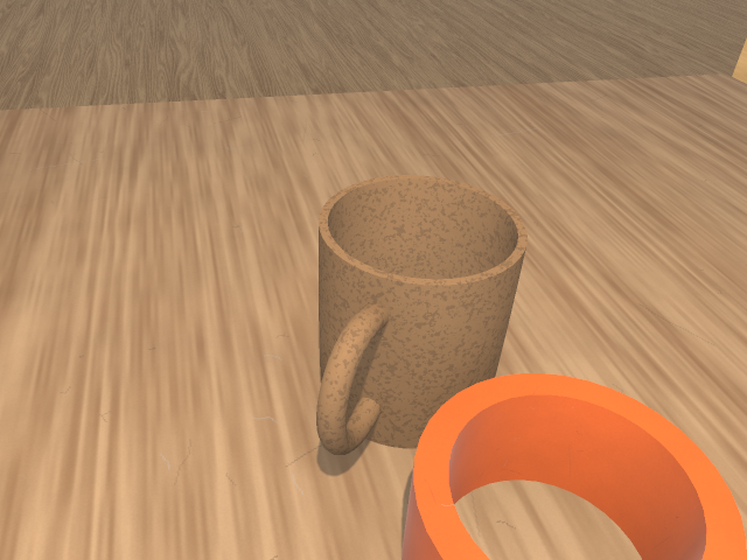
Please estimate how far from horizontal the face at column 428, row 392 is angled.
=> approx. 89 deg
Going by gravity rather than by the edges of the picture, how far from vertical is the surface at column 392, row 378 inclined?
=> approx. 1 deg
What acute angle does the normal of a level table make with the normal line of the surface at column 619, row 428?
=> approx. 90 deg
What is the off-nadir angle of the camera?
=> approx. 54 deg
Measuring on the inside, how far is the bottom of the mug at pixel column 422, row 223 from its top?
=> approx. 8.0 cm
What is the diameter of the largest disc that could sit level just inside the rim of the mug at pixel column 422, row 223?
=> approx. 7.2 cm
